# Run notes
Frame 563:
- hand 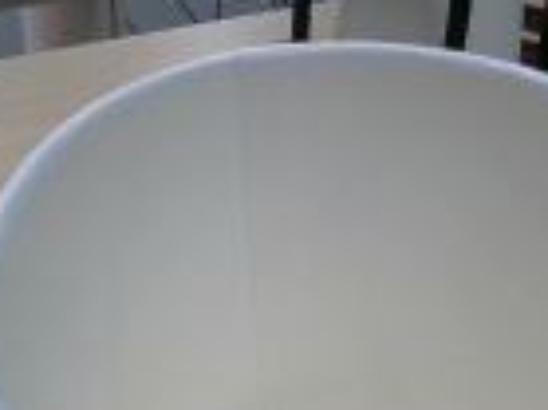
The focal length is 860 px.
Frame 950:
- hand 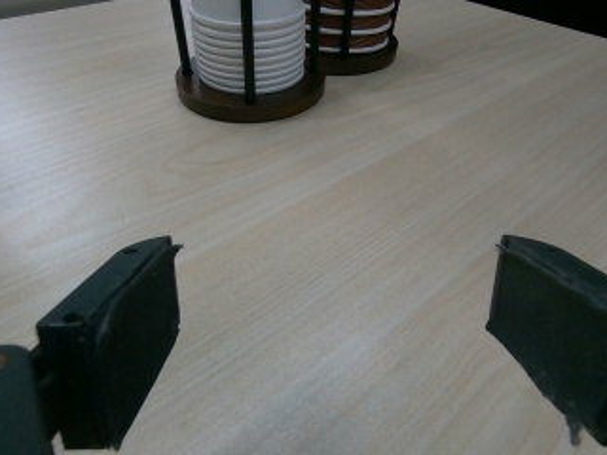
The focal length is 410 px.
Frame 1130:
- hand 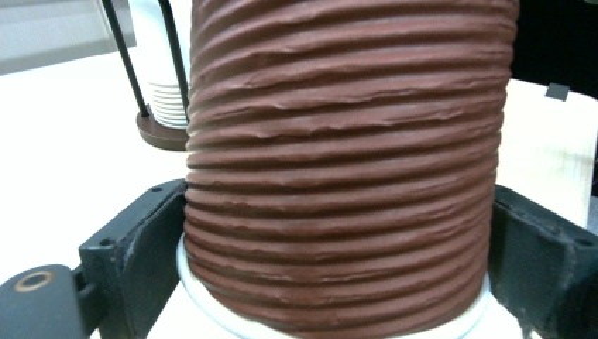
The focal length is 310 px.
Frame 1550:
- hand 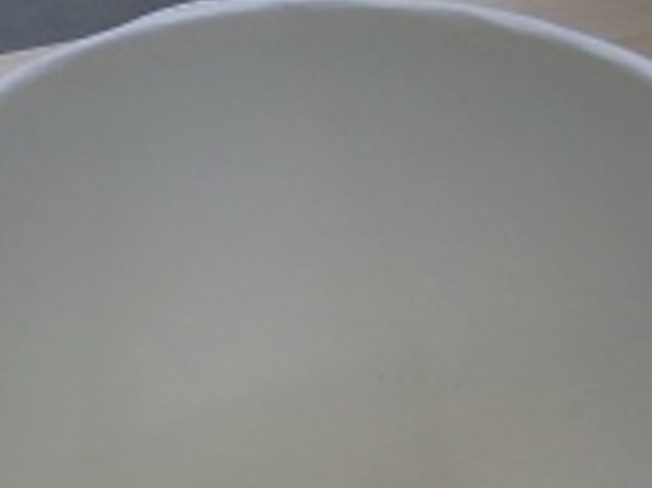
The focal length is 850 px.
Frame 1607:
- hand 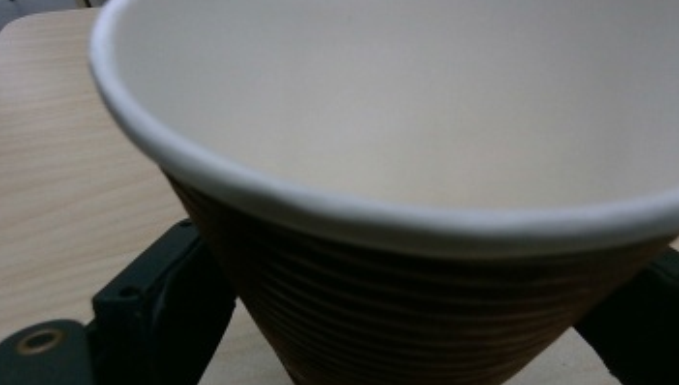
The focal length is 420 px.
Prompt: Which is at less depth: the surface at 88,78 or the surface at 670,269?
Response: surface at 670,269

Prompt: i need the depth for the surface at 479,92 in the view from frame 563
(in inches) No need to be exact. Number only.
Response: 4

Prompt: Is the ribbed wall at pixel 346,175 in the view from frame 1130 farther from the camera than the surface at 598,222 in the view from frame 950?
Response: no

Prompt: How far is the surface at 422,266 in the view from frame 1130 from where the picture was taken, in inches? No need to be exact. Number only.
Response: 2

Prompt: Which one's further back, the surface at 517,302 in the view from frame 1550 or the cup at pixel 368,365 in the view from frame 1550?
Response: cup at pixel 368,365 in the view from frame 1550

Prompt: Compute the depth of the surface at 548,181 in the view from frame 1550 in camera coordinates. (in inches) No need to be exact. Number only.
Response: 4

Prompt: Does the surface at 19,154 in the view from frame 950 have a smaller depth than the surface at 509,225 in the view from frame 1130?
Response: no

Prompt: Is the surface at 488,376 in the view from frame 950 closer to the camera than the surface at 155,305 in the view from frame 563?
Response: no

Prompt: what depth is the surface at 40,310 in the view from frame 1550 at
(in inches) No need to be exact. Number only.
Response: 4

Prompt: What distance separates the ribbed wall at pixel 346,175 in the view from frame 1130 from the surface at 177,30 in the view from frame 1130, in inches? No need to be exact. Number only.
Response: 9

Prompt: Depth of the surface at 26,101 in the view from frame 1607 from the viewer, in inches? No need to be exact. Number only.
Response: 10

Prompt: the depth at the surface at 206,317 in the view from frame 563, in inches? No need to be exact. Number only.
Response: 5

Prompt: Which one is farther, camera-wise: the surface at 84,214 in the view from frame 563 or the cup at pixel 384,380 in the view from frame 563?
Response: cup at pixel 384,380 in the view from frame 563

